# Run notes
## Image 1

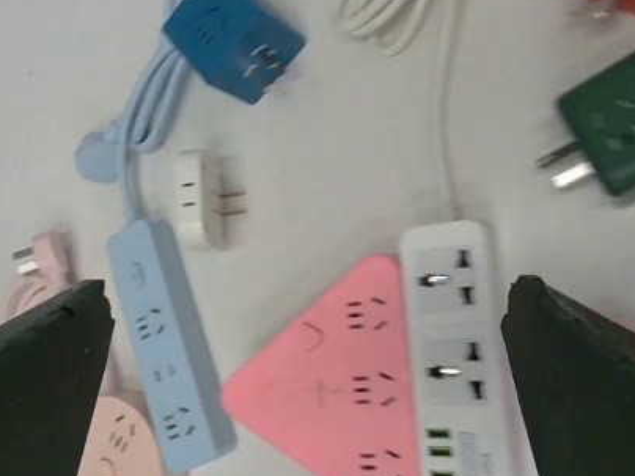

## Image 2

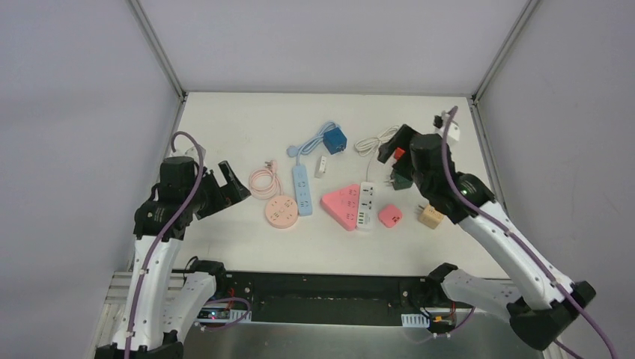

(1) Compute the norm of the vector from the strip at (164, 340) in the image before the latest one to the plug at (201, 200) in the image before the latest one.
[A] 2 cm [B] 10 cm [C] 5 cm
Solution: [B] 10 cm
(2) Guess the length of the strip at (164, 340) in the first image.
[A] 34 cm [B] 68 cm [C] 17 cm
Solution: [C] 17 cm
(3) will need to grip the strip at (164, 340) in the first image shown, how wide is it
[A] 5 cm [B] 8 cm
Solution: [A] 5 cm
